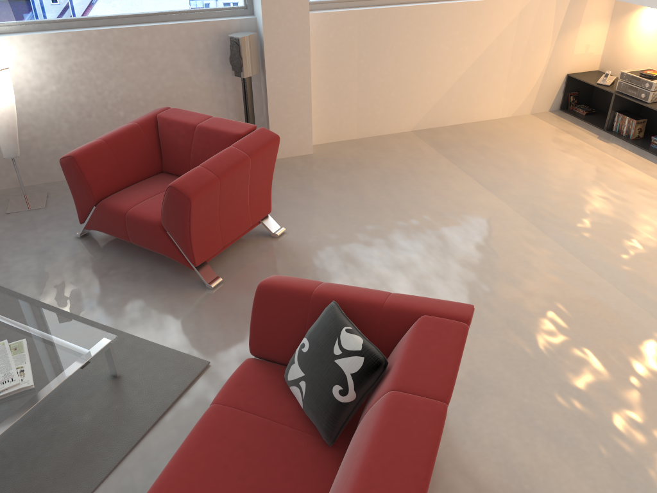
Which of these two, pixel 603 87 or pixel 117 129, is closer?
pixel 117 129

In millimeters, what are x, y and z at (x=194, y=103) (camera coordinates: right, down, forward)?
(-1166, -1238, 4934)

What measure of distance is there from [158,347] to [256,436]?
46.6 inches

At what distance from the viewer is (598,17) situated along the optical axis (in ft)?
19.2

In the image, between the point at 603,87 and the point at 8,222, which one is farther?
the point at 603,87

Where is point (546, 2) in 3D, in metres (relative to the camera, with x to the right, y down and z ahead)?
(2.14, -2.39, 5.58)

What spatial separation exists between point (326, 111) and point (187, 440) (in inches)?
152

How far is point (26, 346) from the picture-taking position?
2.66 m

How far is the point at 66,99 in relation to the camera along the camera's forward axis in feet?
15.0

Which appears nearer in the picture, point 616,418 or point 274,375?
point 274,375

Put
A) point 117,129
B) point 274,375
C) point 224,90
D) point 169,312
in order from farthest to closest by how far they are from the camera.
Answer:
point 224,90 > point 117,129 > point 169,312 > point 274,375

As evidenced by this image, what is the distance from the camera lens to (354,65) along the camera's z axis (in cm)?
525

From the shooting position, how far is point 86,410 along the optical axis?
2.73 metres

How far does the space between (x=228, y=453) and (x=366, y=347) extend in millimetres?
631

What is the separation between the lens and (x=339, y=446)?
83.6 inches

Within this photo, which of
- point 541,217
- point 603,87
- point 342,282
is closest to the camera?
point 342,282

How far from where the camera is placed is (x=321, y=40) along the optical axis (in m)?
5.02

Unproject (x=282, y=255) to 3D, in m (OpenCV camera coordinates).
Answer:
(-0.31, 0.06, 3.87)

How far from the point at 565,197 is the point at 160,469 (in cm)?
362

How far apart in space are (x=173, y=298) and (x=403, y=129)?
323 cm

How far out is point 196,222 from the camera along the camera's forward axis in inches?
134

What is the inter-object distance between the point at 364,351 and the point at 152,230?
1974 millimetres

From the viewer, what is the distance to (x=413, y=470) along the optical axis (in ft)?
5.25
